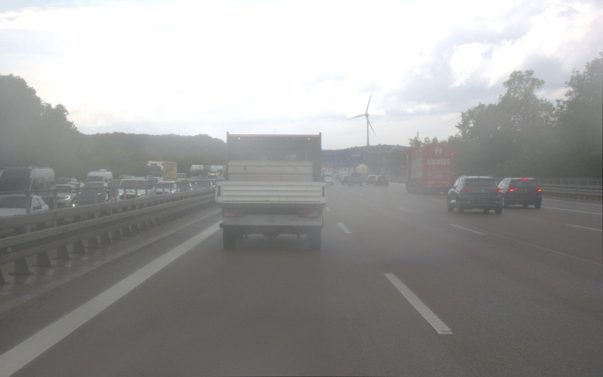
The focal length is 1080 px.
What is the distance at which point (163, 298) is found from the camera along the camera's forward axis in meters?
13.1

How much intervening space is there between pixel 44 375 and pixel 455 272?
32.4 ft

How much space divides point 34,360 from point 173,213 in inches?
783

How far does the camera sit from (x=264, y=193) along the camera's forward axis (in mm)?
18671

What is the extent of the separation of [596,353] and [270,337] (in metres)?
2.93

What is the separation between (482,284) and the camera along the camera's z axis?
15.3 meters

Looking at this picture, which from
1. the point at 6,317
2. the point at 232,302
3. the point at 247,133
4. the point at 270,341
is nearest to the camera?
the point at 270,341

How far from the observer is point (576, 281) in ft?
51.4

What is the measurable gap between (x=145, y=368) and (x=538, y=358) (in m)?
3.28

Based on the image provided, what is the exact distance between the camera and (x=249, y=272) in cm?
1671

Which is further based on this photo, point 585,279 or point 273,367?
point 585,279

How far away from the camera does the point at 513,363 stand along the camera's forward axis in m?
8.97

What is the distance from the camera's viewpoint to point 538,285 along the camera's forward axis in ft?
49.6

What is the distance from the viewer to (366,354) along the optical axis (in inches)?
365

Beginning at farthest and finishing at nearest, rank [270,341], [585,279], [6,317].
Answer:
[585,279] > [6,317] > [270,341]

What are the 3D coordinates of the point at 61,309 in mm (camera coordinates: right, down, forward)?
(-2658, 1385, 12031)

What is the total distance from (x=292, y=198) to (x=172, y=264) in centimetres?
244

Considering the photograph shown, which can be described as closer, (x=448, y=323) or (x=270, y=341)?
(x=270, y=341)

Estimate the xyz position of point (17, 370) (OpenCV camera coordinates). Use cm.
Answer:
(-216, 142, 825)

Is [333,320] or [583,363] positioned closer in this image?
[583,363]

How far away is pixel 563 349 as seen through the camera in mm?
9523

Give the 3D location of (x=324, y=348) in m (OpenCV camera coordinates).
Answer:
(0.22, 1.44, 9.53)

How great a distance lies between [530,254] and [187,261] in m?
7.01
